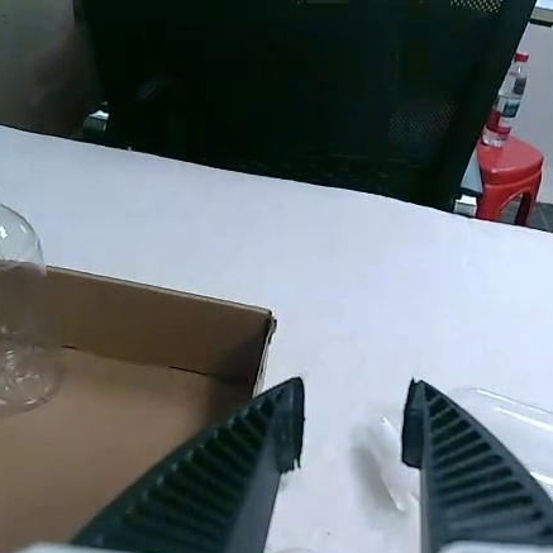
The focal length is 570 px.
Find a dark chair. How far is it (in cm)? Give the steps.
Location: (301, 89)
Opposite edges: (108, 105), (491, 105)
Size in pixels = 491 - 108 = 383 px
Physical size ≈ 38.8 cm
Depth = focal length * physical size / size in pixels = 570 * 38.8 / 383 = 57.7 cm
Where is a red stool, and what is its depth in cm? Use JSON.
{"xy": [511, 171], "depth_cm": 110.9}
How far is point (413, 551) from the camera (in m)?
0.247
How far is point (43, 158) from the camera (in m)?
0.458
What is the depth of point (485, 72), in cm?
53.3
